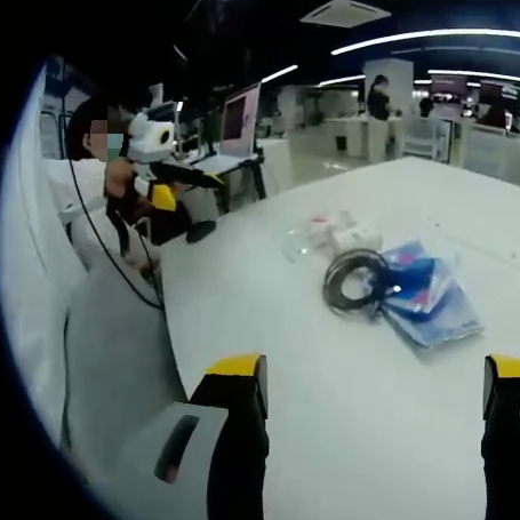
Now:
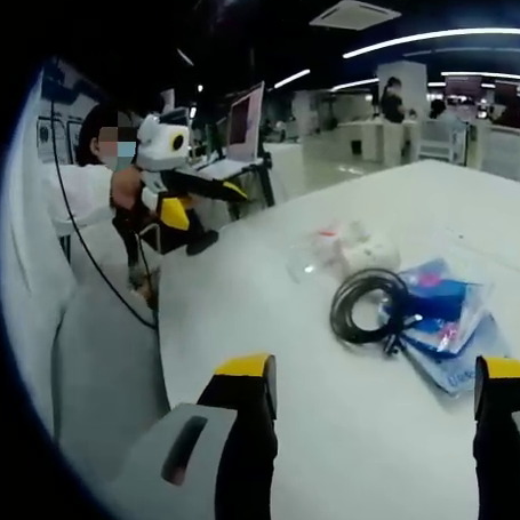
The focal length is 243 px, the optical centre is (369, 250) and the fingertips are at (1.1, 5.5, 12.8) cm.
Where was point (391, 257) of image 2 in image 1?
[375, 239]
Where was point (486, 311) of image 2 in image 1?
[454, 280]
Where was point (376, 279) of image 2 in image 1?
[362, 258]
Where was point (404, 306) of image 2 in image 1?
[386, 279]
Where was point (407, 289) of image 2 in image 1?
[388, 266]
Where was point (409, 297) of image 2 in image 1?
[390, 272]
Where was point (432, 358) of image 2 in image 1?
[409, 320]
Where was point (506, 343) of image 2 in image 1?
[473, 310]
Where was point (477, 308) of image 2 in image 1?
[445, 276]
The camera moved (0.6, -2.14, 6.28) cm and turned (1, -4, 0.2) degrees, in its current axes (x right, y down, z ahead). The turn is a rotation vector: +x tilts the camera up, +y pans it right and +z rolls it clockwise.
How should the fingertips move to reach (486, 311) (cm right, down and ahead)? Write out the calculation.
Match in image 1: (454, 280)
Lens distortion: too large to triangulate
Estimated depth ≈ 29.5 cm
Right of the camera ≈ 15.9 cm
Down from the camera ≈ 8.3 cm
From the fingertips = (right, down, depth) − fingertips = (15.9, 8.3, 29.5) − (1.1, 5.5, 12.8) = (14.8, 2.8, 16.7) cm
Would closing now pinch that exact spot? no
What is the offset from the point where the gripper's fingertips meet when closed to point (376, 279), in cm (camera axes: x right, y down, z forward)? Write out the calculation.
Match in image 1: (362, 258)
Lens distortion: small
Without the rotation = (362, 258) rotated by (-1, 4, -0.2) degrees = (379, 262)
Parallax in y = 262 − 279 = -17 px
Pixels from centre = 262 − 250 = 12 px
Depth = (focal length × move down − pixels from centre × move ahead) / parallax = (243 × (-2.14) − 12 × 6.28) / (-17) = (-520.02 − 75.36) / (-17) = -595.38 / (-17) = 35.0 cm
Right of the camera = (x − centre x) × depth / focal length = (376 − 369) × 35.0 / 243 = 1.0 cm
Down from the camera = (y − centre y) × depth / focal length = (279 − 250) × 35.0 / 243 = 4.2 cm
From the fingertips = (right, down, depth) − fingertips = (1.0, 4.2, 35.0) − (1.1, 5.5, 12.8) = (-0.1, -1.3, 22.2) cm
Would closing now pinch that exact spot? no
